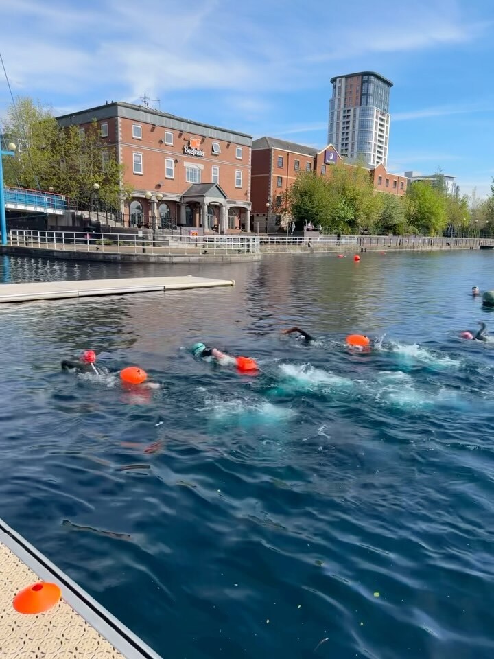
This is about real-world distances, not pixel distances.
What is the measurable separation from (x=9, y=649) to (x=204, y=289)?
18.1 metres

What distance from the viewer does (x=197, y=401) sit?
7.56 metres

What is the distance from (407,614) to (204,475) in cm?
248

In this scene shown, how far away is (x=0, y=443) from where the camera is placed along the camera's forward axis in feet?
19.9

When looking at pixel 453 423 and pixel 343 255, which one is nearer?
pixel 453 423

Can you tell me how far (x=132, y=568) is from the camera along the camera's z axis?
13.0ft

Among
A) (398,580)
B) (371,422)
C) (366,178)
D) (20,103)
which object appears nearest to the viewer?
(398,580)

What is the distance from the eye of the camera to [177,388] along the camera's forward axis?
8.09m

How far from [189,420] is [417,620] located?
13.1 feet

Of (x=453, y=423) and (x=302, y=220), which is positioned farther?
(x=302, y=220)

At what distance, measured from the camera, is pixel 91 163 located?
1858 inches

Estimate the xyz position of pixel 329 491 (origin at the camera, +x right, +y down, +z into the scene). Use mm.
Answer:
(832, 1632, 5168)

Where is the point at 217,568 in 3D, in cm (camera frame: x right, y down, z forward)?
(-23, 187, 401)

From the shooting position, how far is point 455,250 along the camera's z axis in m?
78.5

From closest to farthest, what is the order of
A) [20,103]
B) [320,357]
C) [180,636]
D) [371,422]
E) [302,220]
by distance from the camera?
[180,636] → [371,422] → [320,357] → [20,103] → [302,220]

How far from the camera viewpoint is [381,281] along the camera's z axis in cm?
2691

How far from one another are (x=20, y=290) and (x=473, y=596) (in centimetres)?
1615

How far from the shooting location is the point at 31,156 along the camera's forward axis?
4784 centimetres

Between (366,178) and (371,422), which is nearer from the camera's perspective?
(371,422)

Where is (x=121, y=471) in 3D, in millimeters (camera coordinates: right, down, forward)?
(-1338, 1513, 5461)

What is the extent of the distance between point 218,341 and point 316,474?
6236 millimetres

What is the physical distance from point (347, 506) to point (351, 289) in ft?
61.5

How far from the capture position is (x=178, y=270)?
2925cm
